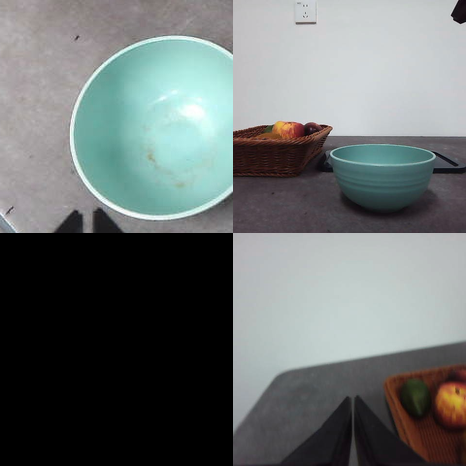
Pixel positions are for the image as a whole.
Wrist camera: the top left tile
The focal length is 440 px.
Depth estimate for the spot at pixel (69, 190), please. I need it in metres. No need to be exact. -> 0.34 metres
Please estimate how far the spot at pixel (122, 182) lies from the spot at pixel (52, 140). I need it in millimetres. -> 80 millimetres
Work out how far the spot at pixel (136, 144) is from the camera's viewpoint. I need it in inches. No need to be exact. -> 13 inches
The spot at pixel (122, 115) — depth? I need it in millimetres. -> 324 millimetres
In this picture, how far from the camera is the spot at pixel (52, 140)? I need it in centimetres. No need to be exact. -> 36 centimetres
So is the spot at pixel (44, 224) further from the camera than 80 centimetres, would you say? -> no
